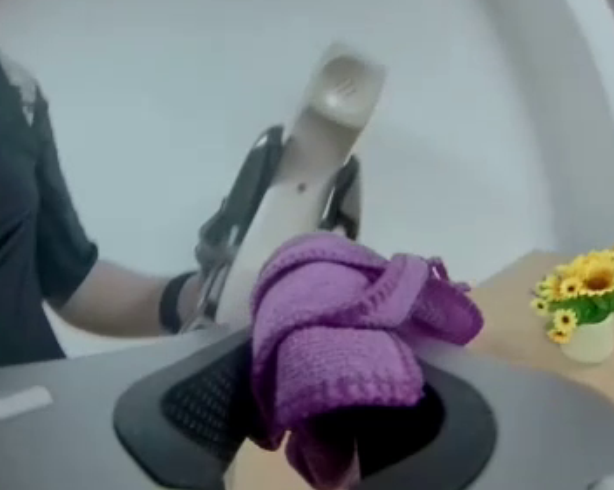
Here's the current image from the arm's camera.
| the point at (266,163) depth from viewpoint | 159 mm |
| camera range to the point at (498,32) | 657 mm |
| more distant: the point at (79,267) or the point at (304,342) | the point at (79,267) |
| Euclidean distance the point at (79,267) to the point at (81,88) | 609 mm |
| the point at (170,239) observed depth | 609 mm |
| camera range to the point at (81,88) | 516 mm |
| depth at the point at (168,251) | 612 mm |
